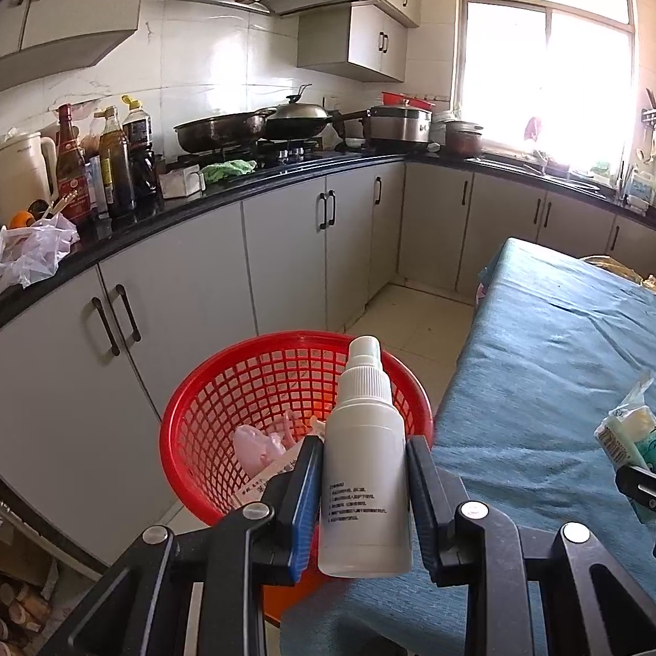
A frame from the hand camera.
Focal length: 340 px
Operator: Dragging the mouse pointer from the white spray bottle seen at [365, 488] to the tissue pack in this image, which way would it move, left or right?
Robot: right
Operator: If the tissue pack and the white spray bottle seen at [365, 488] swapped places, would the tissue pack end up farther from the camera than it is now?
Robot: no
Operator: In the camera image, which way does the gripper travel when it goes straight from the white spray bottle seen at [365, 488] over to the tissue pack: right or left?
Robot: right
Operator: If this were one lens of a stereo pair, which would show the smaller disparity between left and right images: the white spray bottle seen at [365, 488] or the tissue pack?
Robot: the tissue pack
